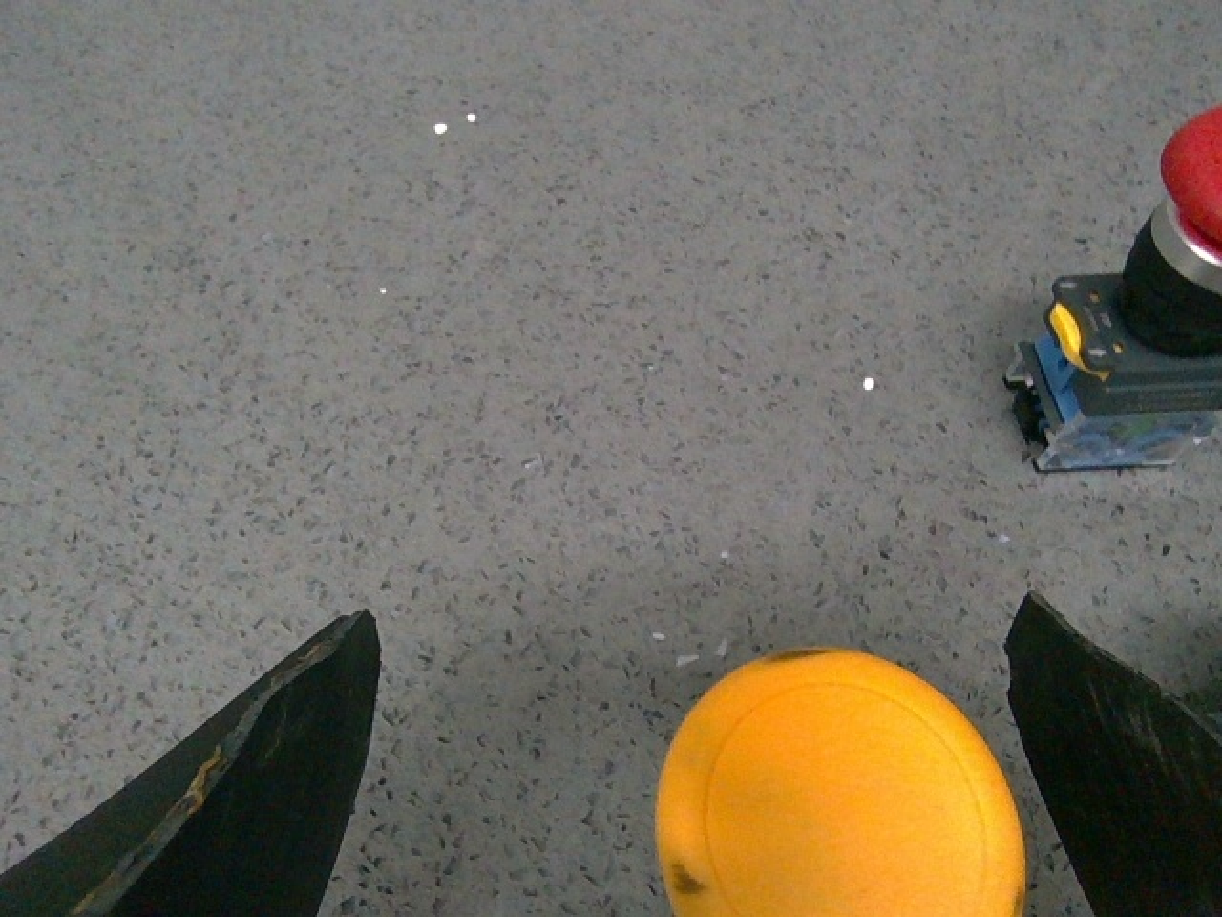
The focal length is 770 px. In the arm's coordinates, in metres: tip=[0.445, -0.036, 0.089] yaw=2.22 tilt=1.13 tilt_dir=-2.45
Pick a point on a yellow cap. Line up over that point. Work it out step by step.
Yellow cap: at (829, 788)
Where the gripper would land: (668, 751)
Gap right in the picture ≈ 0.014 m
Gap up in the picture ≈ -0.022 m
Picture right, in the arm's axes = (cos(yaw), sin(yaw)) = (cos(2.22), sin(2.22)) = (-0.605, 0.797)
Picture up, in the arm's axes = (-sin(yaw), cos(yaw)) = (-0.797, -0.605)
Move = gap right · picture right + gap up · picture up = 0.014 · (-0.605, 0.797) + (-0.022) · (-0.797, -0.605) = (0.009, 0.024) m
Target = tip + move = (0.445, -0.036) + (0.009, 0.024) = (0.454, -0.012) m
Distance to move = √(0.009² + 0.024²) = 0.026 m
Lined up to begin with (within 0.02 m)? 0.026 ≥ 0.02, so no
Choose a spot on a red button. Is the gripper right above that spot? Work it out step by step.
Red button: at (1186, 144)
Where the gripper would land: (668, 751)
Gap right in the picture ≈ 0.092 m
Gap up in the picture ≈ 0.083 m
Picture right, in the arm's axes = (cos(yaw), sin(yaw)) = (cos(2.22), sin(2.22)) = (-0.605, 0.797)
Picture up, in the arm's axes = (-sin(yaw), cos(yaw)) = (-0.797, -0.605)
Move = gap right · picture right + gap up · picture up = 0.092 · (-0.605, 0.797) + 0.083 · (-0.797, -0.605) = (-0.122, 0.023) m
Target = tip + move = (0.445, -0.036) + (-0.122, 0.023) = (0.323, -0.013) m
Distance to move = √((-0.122)² + 0.023²) = 0.124 m
Lined up (within 0.02 m)? 0.124 ≥ 0.02, so no
